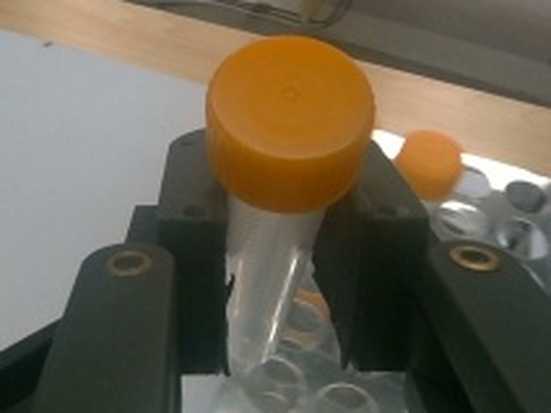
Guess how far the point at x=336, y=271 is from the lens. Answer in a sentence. It's roughly 85 mm from the lens.
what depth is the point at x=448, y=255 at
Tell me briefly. About 76 mm from the camera.
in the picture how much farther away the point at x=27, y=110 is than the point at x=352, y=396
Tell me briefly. Around 169 mm deeper.
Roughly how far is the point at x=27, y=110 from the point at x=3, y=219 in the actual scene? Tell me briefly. approx 90 mm
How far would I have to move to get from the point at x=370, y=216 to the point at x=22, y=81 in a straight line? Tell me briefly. About 358 mm, straight-line.
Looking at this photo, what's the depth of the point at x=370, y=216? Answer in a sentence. It's 74 mm away.
